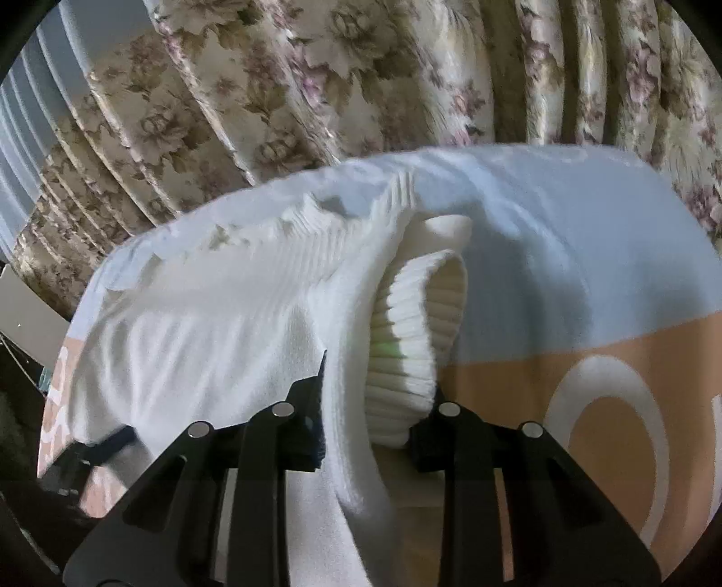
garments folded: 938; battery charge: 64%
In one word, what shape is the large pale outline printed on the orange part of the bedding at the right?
oval
which one is more distant the surface at (x=459, y=202) or the surface at (x=418, y=94)
Reply in plain English.
The surface at (x=418, y=94) is farther.
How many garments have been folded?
938 garments
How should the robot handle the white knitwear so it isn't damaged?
grip gently and avoid stretching it
Which is nearest the camera out of the spot at (x=415, y=334) and the surface at (x=573, y=297)? Reply in plain English.
The spot at (x=415, y=334) is nearer the lens.
210 millimeters — is the surface at (x=546, y=391) closer than that to the camera?
yep
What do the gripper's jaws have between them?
part of the white garment
